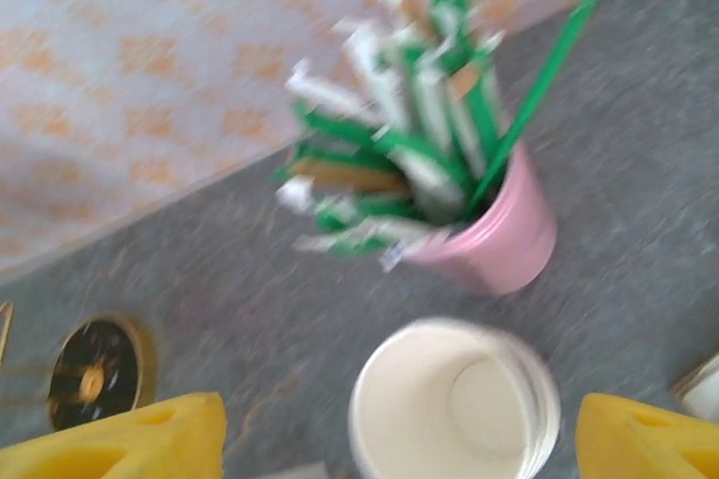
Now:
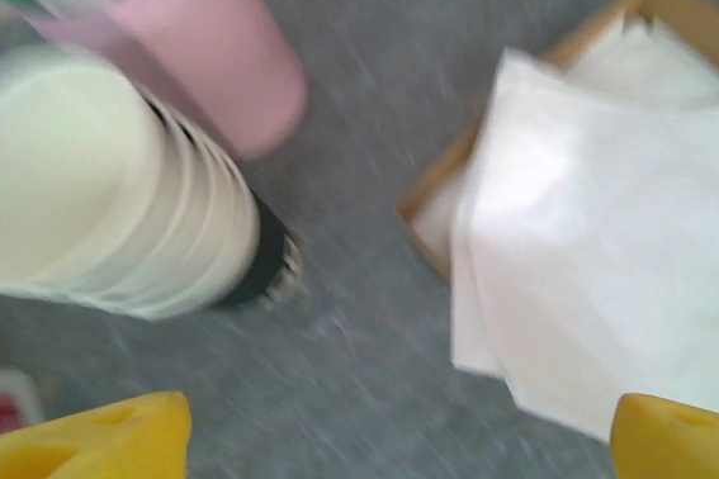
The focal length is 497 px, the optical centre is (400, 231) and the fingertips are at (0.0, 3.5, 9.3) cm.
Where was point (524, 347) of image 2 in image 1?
out of view
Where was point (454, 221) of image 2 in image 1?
out of view
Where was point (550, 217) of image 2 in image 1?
out of view
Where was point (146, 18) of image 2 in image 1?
[471, 243]
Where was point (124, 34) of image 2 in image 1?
[452, 254]
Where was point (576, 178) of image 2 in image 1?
out of view
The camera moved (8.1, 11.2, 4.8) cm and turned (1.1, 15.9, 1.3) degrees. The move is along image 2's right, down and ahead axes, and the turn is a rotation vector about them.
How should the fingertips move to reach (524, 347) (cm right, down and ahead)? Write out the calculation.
In image 1: out of view, so can't triangulate
Depth: about 24.2 cm
Right of the camera = (x - centre x) * depth / focal length = (524 - 400) * 24.2 / 497 = 6.0 cm
Down from the camera = (y - centre y) * depth / focal length = (347 - 231) * 24.2 / 497 = 5.6 cm
From the fingertips = (right, down, depth) - fingertips = (6.0, 5.6, 24.2) - (0.0, 3.5, 9.3) = (6.0, 2.1, 14.9) cm
Between the fingers? no
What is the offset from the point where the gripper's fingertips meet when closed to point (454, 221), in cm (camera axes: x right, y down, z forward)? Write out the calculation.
In image 1: out of view, so can't triangulate
Depth: about 28.0 cm
Right of the camera = (x - centre x) * depth / focal length = (454 - 400) * 28.0 / 497 = 3.0 cm
Down from the camera = (y - centre y) * depth / focal length = (221 - 231) * 28.0 / 497 = -0.6 cm
From the fingertips = (right, down, depth) - fingertips = (3.0, -0.6, 28.0) - (0.0, 3.5, 9.3) = (3.0, -4.1, 18.7) cm
Between the fingers? no
